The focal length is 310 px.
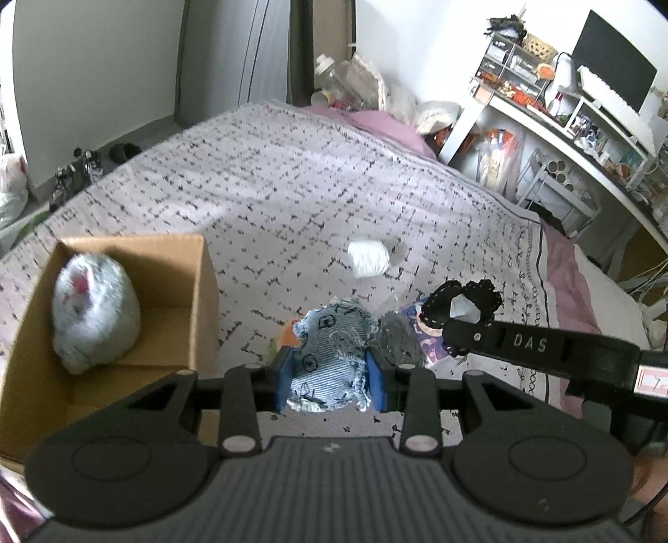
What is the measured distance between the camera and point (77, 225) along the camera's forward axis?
0.31 metres

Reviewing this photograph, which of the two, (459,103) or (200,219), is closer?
(200,219)

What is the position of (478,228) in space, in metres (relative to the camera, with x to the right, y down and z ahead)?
(0.266, -0.089, 0.508)

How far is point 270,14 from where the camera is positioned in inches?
36.94

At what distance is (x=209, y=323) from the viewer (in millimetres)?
224

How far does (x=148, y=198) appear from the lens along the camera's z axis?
0.38 meters

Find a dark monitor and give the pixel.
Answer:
(612,79)

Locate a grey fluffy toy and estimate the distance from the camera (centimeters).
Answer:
(94,313), 19.0 centimeters

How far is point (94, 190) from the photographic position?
0.35m

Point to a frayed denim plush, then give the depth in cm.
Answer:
(332, 359), 14.0 cm

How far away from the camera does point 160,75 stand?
1163 millimetres

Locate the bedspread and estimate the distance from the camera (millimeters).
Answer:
(292, 188), 467 millimeters

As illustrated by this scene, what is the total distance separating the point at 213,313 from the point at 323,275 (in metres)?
0.14

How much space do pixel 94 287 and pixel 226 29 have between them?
57.24 inches

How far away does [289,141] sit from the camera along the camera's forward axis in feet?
1.85

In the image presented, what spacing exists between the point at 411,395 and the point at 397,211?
0.44m

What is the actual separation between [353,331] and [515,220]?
0.63 metres

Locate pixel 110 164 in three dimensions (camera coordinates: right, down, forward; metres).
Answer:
(-0.991, -0.512, 1.070)

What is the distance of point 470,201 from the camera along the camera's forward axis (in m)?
0.57

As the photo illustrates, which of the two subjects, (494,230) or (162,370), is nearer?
(162,370)

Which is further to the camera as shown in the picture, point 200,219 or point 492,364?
point 200,219

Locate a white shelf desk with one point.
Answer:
(613, 123)
